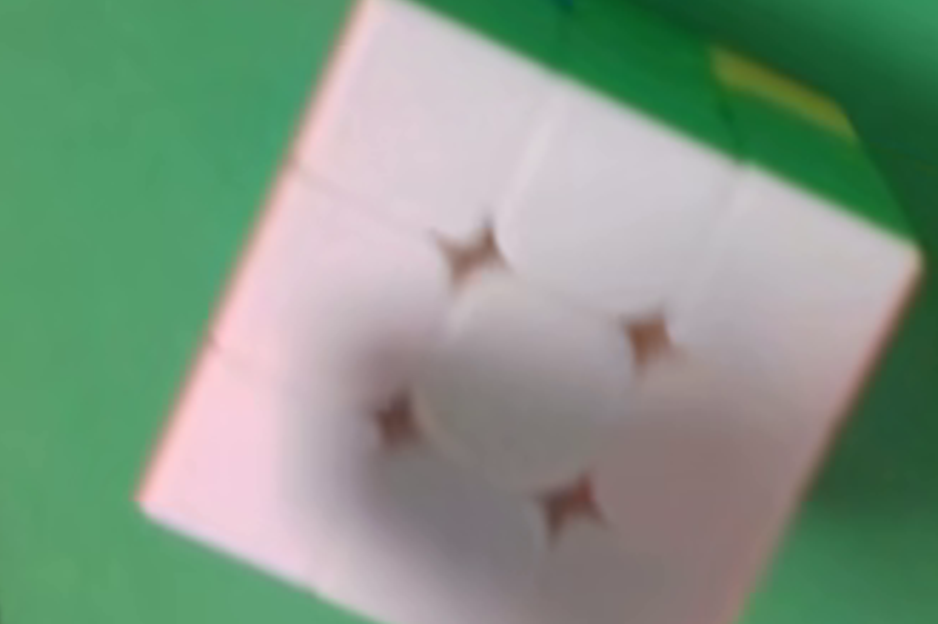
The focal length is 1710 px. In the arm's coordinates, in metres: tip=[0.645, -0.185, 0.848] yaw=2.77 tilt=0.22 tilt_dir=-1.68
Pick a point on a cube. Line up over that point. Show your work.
Cube: pixel (534, 351)
Spot straight below the gripper: (640, 366)
Error right in the image: about -0.009 m
Error up in the image: about 0.002 m
Image right, in the arm's axes = (cos(yaw), sin(yaw)) = (cos(2.77), sin(2.77)) = (-0.932, 0.363)
Image up, in the arm's axes = (-sin(yaw), cos(yaw)) = (-0.363, -0.932)
Move = error right * image right + error up * image up = -0.009 * (-0.932, 0.363) + 0.002 * (-0.363, -0.932) = (0.008, -0.005) m
Target = tip + move = (0.645, -0.185) + (0.008, -0.005) = (0.653, -0.190) m
Length of the move = sqrt(0.008^2 + (-0.005)^2) = 0.009 m
Lined up already (within 0.02 m)? 0.009 < 0.02, so yes
